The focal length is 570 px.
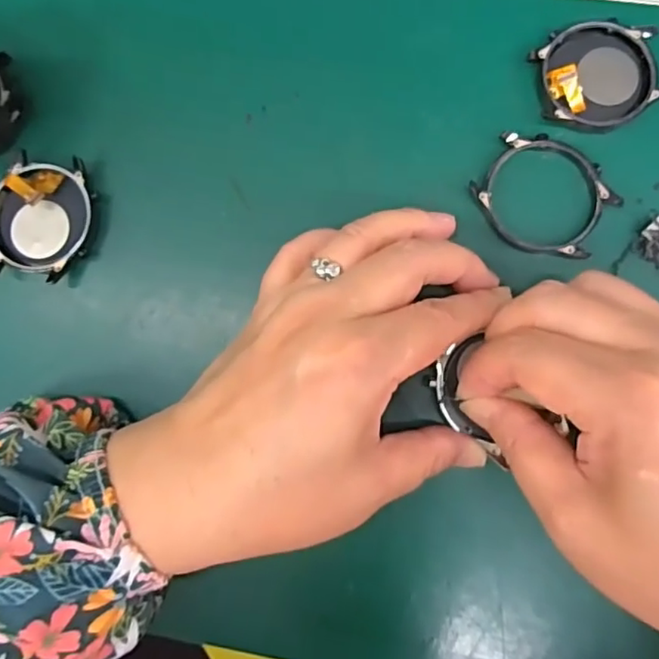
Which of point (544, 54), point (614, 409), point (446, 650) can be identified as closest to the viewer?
point (614, 409)

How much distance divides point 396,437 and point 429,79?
150mm

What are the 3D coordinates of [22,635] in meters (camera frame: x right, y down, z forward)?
(-0.085, 0.083, 0.171)

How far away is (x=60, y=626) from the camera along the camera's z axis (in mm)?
176

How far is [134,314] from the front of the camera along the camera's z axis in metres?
0.240

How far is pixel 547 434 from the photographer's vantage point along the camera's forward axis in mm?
195

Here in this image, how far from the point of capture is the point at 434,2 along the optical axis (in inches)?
9.34

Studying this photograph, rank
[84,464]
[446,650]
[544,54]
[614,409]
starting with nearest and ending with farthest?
[614,409]
[84,464]
[544,54]
[446,650]

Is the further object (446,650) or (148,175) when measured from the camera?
(446,650)

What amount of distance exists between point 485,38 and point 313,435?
0.184 metres

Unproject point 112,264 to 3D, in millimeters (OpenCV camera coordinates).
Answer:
(-93, -29, 242)

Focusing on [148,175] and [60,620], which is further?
[148,175]

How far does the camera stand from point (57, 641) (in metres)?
0.177

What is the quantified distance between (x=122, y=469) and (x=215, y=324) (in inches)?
2.75

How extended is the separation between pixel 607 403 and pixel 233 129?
0.177 meters

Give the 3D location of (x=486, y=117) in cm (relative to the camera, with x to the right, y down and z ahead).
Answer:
(6.7, -9.1, 23.6)

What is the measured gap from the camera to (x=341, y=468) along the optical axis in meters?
0.182

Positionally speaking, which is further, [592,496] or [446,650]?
[446,650]

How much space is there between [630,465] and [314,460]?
0.282 ft

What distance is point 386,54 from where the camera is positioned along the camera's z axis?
9.36 inches

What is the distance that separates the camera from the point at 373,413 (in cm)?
18.4

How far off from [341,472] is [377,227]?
0.285ft

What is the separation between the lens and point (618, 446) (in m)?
0.163
